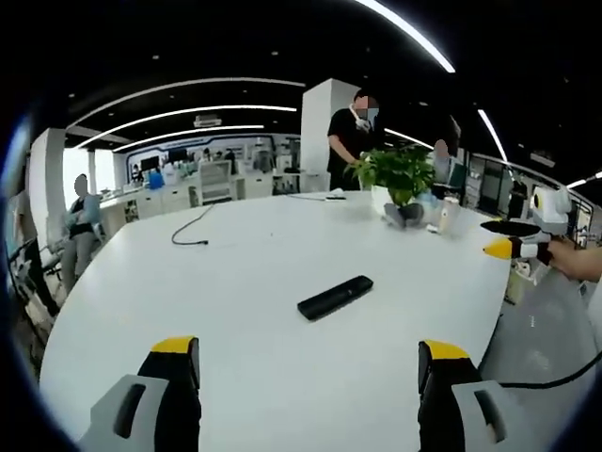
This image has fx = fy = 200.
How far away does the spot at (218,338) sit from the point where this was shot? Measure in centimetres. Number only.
23.7
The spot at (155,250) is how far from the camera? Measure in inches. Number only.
18.4
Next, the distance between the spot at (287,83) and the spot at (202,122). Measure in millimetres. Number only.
2852
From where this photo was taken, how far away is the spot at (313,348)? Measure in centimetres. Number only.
23.6
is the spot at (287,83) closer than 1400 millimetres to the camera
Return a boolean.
False
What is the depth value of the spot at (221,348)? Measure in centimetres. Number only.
22.2
